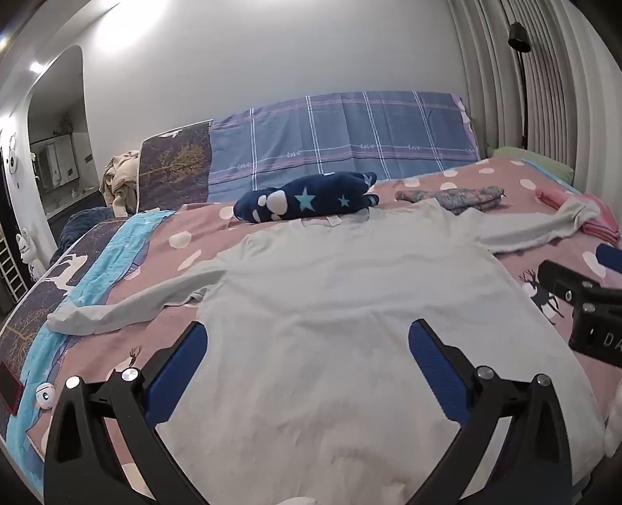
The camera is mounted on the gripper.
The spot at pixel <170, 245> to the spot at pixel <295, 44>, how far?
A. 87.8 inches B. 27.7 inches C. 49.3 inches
C.
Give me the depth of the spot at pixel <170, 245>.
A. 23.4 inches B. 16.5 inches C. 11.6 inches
A.
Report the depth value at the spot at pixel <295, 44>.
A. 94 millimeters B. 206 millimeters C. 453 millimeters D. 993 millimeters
D.
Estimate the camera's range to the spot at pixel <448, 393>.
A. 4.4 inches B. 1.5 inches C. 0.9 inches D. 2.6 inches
D.
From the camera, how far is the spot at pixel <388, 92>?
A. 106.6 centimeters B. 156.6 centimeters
A.
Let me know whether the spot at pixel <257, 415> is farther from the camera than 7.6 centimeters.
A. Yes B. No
A.
